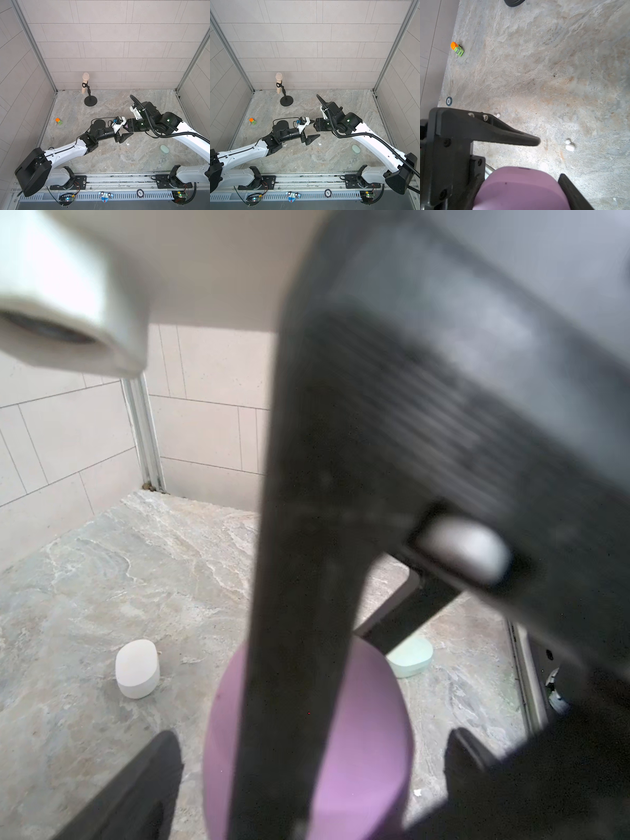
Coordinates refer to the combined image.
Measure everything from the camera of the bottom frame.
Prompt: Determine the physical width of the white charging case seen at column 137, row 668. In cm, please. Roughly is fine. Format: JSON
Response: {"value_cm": 4}

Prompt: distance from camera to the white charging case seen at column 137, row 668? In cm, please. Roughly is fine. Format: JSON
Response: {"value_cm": 37}

